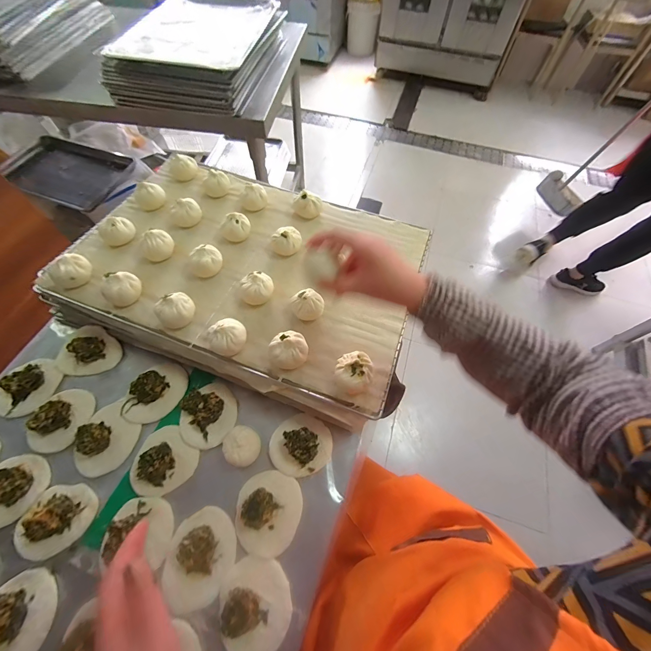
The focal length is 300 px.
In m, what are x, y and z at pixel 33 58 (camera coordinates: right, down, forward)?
(-1.027, -0.940, 1.047)

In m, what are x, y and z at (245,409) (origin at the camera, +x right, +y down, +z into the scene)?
(-0.130, 0.136, 0.483)

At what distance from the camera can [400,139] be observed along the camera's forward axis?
227.0cm

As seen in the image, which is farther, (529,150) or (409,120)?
(409,120)

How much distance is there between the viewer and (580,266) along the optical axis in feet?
4.87

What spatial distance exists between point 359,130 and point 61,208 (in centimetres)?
196.1

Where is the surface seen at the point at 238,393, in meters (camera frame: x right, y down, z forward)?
(-0.146, 0.113, 0.496)

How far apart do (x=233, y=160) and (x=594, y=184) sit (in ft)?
7.82

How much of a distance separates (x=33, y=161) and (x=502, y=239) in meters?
2.74

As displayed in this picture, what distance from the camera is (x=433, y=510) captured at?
447mm

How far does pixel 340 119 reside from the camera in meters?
2.30

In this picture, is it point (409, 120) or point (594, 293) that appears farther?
point (409, 120)

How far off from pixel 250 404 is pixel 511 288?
1.59 m

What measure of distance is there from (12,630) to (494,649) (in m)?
0.51

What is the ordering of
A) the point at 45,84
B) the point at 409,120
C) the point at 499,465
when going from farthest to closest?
the point at 409,120, the point at 499,465, the point at 45,84

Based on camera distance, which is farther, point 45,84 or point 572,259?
point 572,259

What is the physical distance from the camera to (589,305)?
5.078 ft

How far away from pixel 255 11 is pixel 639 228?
5.631 feet

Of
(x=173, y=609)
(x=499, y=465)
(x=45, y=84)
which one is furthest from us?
(x=499, y=465)

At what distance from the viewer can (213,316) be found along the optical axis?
1.557 ft

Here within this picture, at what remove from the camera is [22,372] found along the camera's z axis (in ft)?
1.58

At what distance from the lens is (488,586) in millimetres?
220

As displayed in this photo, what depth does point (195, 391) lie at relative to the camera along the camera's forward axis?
47.9 cm
